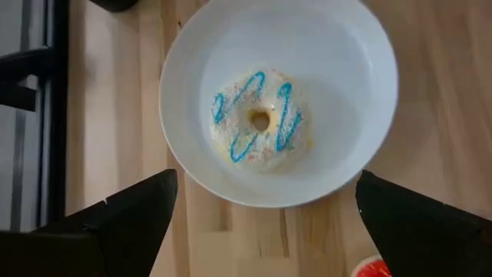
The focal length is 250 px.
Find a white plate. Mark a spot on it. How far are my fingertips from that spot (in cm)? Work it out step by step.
Where the fingertips would meet: at (271, 184), depth ≈ 11.0 cm
White plate: at (369, 115), depth ≈ 18.4 cm
Ahead = object depth - fingertip depth = 18.4 - 11.0 = 7.4 cm
Right of the fingertips ≈ 8.0 cm
Down from the fingertips ≈ -3.8 cm
Total distance = √(ahead² + right² + down²) = √(7.4² + 8.0² + (-3.8)²) = 11.5 cm
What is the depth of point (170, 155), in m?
0.23
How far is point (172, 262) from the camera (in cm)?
22.0
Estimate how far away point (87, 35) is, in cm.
28.0
